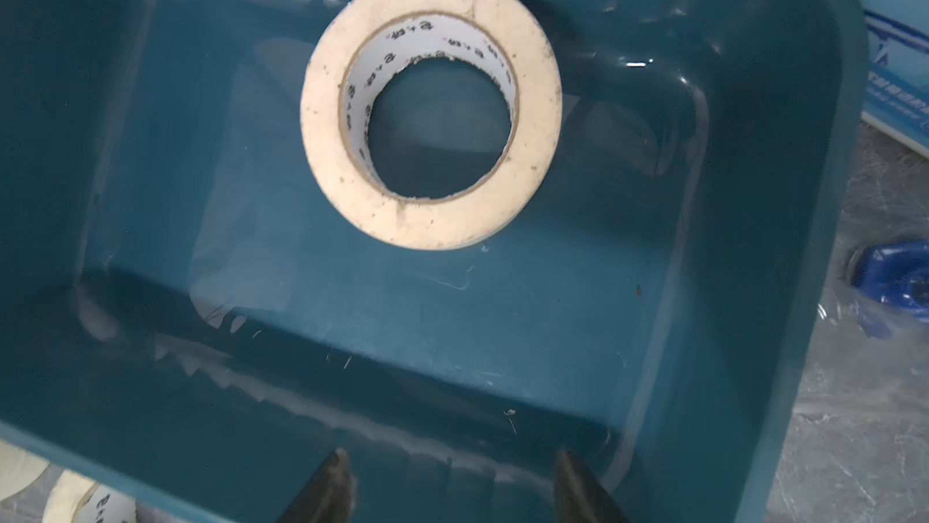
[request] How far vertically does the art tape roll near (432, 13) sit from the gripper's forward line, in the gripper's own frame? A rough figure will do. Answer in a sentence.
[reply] Looking through the wrist camera, the vertical separation between the gripper's forward line and the art tape roll near (432, 13) is 99mm up.
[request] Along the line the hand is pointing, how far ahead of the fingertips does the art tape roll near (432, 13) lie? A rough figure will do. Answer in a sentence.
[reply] Looking down the gripper's axis, the fingertips are behind the art tape roll near (432, 13) by 134mm.
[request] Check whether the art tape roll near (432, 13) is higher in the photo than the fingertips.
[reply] Yes.
